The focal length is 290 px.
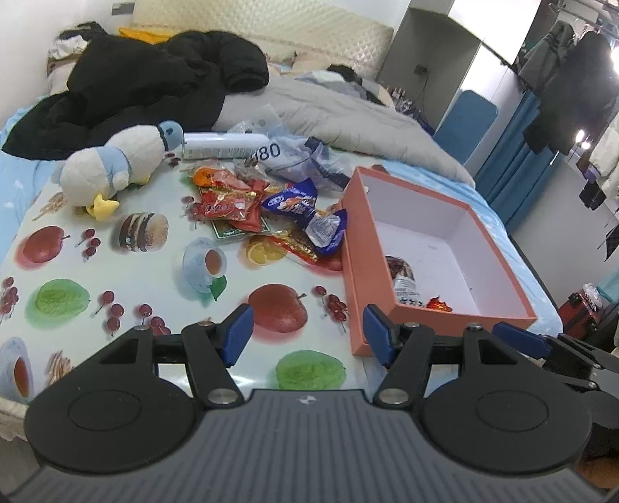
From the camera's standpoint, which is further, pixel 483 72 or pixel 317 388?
pixel 483 72

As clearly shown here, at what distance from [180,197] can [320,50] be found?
1749 mm

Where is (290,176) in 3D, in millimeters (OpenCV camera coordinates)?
(-42, -149, 626)

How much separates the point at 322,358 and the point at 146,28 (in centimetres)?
207.1

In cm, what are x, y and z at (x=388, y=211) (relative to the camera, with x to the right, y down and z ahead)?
(17.5, -7.4, 63.0)

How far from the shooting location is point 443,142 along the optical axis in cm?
183.8

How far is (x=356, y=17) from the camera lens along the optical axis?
5.089ft

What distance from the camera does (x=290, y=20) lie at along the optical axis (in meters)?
1.494

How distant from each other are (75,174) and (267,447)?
19.00 inches

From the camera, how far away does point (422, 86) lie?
1959 mm

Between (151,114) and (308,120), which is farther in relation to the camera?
(308,120)

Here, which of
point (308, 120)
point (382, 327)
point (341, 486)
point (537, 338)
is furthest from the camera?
point (308, 120)

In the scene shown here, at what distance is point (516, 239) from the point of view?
2.100 metres

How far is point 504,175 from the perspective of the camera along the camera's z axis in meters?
2.049

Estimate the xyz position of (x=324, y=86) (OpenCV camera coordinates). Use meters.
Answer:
(0.072, -0.750, 1.236)

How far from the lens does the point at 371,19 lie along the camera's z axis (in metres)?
1.574

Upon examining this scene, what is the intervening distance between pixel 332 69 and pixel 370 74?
0.533 meters

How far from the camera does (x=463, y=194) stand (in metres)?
0.953

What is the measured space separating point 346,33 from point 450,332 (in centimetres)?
204.4

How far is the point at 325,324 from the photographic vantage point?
41.0 centimetres

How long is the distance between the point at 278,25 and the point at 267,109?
135.1cm

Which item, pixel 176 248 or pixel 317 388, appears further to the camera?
pixel 176 248

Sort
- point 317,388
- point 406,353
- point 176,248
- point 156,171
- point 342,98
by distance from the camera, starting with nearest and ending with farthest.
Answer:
point 406,353 < point 317,388 < point 176,248 < point 156,171 < point 342,98
